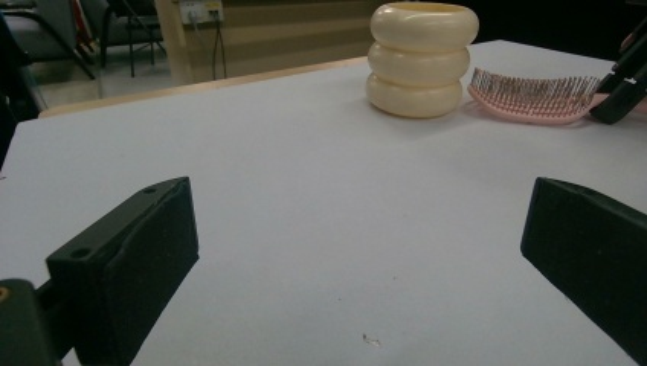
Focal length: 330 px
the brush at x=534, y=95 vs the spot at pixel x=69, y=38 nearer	The brush at x=534, y=95
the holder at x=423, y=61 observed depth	30.8 cm
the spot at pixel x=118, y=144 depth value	29.3 cm
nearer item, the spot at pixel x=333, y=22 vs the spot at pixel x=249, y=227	The spot at pixel x=249, y=227
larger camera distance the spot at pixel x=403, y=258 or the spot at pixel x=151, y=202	The spot at pixel x=403, y=258
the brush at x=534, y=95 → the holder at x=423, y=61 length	13.5 cm
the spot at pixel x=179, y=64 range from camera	160.1 cm
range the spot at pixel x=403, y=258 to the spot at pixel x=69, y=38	361.9 cm
